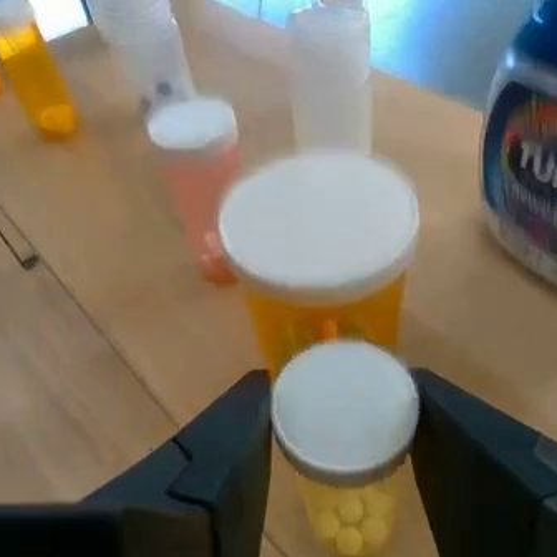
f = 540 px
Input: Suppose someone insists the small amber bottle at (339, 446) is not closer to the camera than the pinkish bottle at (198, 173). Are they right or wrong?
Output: Wrong.
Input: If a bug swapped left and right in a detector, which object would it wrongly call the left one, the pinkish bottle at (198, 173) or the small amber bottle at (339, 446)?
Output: The small amber bottle.
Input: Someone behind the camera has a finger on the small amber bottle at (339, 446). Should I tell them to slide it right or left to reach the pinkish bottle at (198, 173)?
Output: Left.
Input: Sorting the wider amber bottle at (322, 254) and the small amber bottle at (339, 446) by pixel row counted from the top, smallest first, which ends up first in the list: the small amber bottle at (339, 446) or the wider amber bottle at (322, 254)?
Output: The wider amber bottle.
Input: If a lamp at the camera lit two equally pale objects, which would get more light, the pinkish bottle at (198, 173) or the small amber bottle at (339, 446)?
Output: The small amber bottle.
